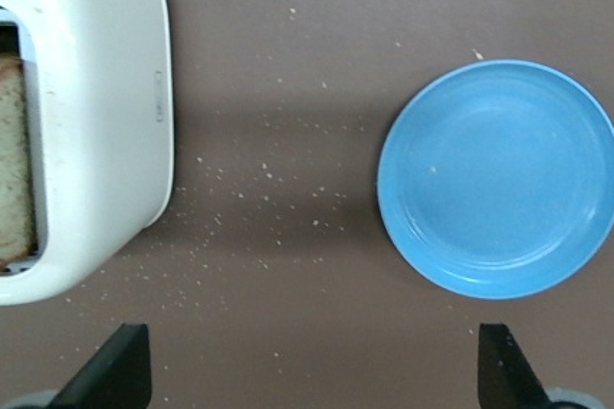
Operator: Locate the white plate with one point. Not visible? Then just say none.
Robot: none
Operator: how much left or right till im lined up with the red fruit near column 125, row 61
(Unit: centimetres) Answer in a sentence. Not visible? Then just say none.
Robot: none
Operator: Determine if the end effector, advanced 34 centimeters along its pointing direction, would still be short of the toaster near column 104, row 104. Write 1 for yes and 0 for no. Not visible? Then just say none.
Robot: 0
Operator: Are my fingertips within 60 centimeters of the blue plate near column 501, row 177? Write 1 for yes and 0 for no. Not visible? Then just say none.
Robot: 1
